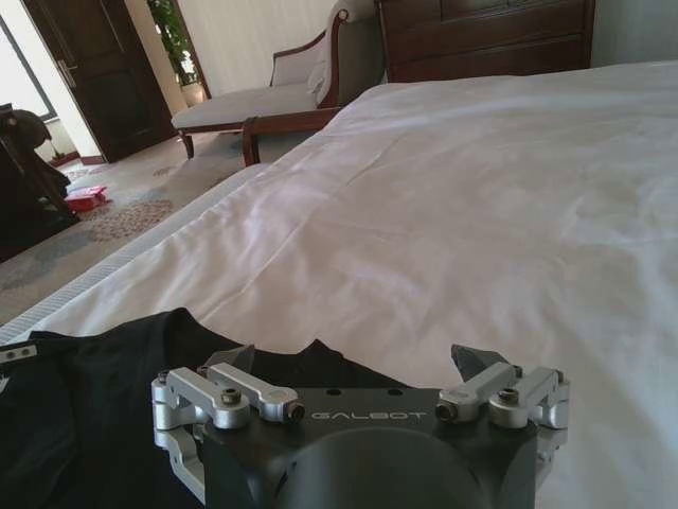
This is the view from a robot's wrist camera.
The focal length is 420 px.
Based on this photo, what's the distance between the spot at (623, 135) and the spot at (413, 45), in meters?
2.235
How far apart, point to point, are the spot at (654, 284) and the spot at (71, 122), in meters?
5.068
Estimate the camera's range to the spot at (71, 122). I need it in meters.
4.208
